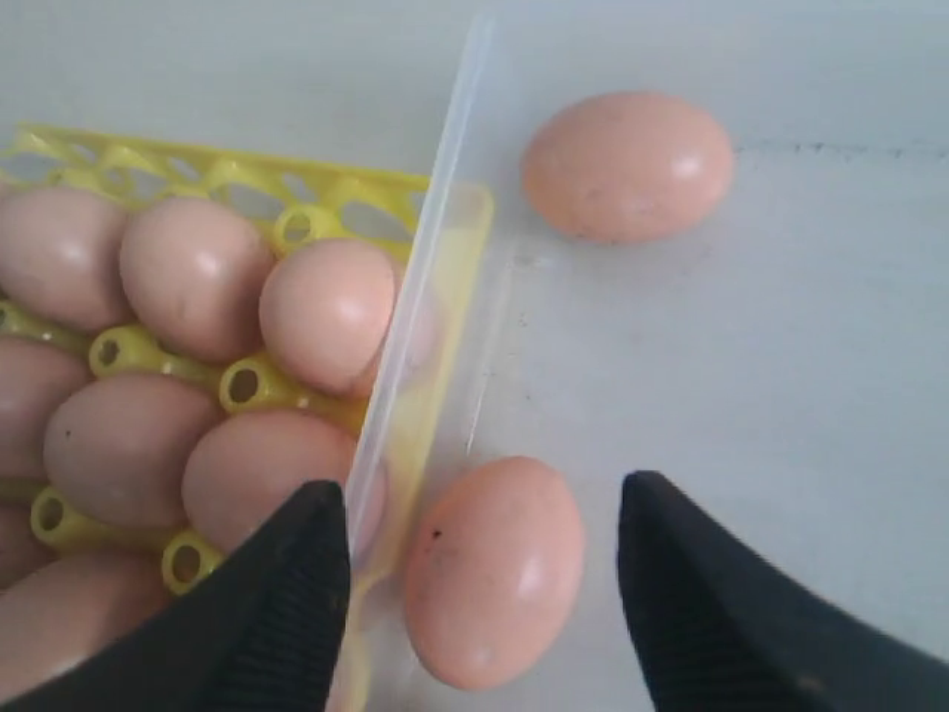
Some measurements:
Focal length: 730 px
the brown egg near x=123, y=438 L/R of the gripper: Left.
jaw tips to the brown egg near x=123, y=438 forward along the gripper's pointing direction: 0.056 m.
